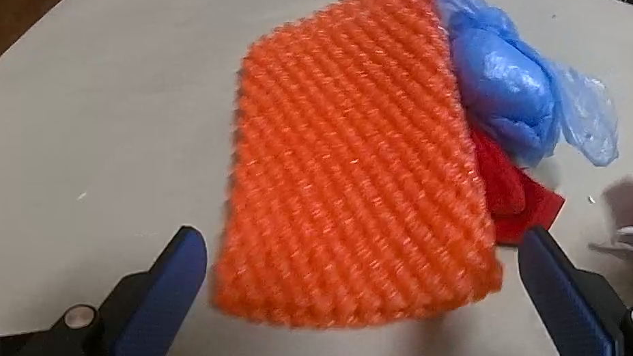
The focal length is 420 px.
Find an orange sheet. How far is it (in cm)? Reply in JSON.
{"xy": [358, 220], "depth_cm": 14.0}
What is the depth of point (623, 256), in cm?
15.5
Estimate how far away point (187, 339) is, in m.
0.12
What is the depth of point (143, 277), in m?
0.08
